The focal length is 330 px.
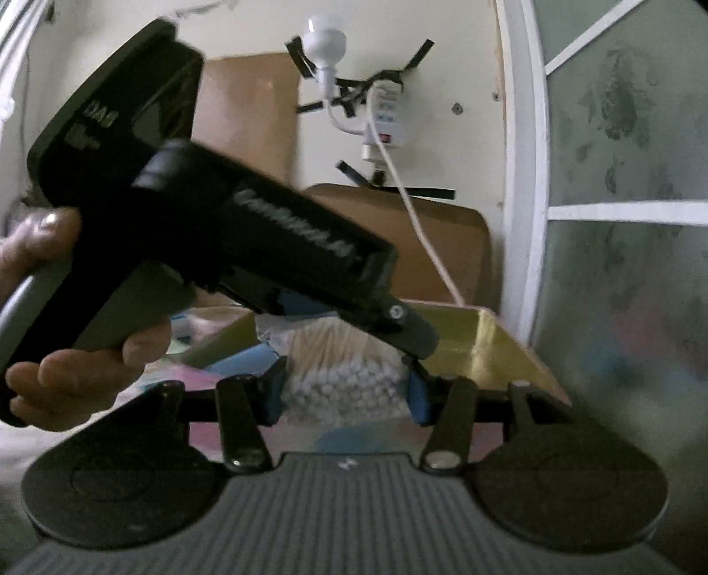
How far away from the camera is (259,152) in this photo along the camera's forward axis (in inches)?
22.05

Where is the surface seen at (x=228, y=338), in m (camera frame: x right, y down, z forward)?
(-0.113, 0.052, 0.300)

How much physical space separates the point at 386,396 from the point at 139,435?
0.088m

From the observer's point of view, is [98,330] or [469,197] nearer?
[98,330]

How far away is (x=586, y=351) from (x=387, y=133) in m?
0.446

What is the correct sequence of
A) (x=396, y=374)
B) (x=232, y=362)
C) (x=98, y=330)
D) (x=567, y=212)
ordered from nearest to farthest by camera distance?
(x=98, y=330)
(x=396, y=374)
(x=232, y=362)
(x=567, y=212)

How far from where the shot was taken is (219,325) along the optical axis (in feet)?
1.208

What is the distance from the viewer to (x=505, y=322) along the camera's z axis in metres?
0.554

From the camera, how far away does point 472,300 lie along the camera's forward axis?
1.714ft

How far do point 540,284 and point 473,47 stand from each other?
0.491 m

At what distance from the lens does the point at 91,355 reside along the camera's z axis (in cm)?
8.3

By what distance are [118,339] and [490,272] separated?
0.552m

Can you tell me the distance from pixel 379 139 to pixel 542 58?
384mm

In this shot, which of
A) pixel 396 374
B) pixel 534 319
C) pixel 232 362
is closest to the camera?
pixel 396 374

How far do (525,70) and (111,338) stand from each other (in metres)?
0.715

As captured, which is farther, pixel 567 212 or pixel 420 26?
pixel 420 26

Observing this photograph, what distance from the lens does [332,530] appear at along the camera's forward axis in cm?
4.0

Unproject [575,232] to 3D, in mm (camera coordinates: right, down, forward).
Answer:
(340, -76, 396)

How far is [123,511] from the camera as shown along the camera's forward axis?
35mm

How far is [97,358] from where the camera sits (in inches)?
3.29

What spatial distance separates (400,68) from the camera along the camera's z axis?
0.526 meters

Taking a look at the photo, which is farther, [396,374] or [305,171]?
[305,171]

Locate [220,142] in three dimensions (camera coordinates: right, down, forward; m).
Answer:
(-0.243, -0.274, 0.561)
